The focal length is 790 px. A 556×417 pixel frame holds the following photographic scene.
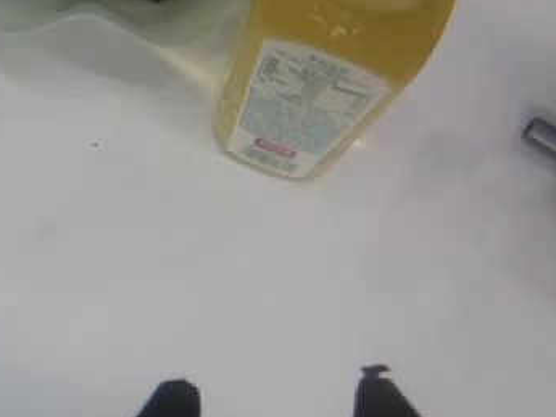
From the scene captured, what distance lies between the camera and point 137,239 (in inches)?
13.40

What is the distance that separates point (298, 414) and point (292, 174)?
10.4 cm

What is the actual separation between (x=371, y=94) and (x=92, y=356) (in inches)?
6.34

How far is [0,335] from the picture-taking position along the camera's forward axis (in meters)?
0.320

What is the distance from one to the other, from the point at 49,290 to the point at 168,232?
55mm

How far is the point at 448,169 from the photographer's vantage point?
37.8 centimetres

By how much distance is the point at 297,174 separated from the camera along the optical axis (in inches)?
13.81

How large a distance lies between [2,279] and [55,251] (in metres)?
0.024

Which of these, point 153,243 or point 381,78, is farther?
point 153,243

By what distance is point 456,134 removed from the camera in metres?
0.383

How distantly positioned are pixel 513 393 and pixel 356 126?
156 millimetres

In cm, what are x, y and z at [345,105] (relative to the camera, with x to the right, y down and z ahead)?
(2.3, -3.5, 26.9)

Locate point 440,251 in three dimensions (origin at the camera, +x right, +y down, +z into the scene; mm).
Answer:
(75, 20, 368)

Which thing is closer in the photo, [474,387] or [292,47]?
[292,47]

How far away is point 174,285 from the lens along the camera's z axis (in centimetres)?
33.9

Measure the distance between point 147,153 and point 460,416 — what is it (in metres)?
0.181

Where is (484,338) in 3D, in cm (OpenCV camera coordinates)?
(9.4, 6.0, 36.4)

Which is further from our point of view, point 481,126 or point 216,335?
point 481,126

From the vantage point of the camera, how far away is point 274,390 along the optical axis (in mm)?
339

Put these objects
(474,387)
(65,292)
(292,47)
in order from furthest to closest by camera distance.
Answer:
(474,387) → (65,292) → (292,47)

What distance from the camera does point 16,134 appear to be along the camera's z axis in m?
0.340

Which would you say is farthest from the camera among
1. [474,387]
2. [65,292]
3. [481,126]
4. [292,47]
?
[481,126]

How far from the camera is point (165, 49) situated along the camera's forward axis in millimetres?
363
